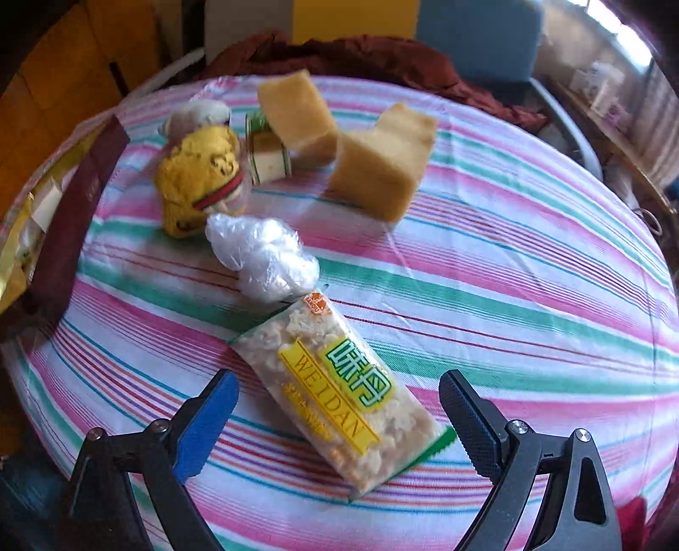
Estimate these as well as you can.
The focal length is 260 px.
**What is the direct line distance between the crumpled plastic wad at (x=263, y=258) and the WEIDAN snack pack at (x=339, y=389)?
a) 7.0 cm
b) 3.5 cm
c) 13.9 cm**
a

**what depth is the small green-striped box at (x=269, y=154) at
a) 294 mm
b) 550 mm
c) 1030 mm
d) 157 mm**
d

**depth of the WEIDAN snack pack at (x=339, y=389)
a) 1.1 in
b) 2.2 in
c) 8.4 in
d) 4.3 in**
d

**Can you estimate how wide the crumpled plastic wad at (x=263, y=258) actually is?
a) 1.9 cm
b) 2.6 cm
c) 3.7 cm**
c

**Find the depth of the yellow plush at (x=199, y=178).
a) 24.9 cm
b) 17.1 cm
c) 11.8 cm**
c

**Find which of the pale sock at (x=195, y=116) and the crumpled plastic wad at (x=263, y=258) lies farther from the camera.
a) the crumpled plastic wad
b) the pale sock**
b

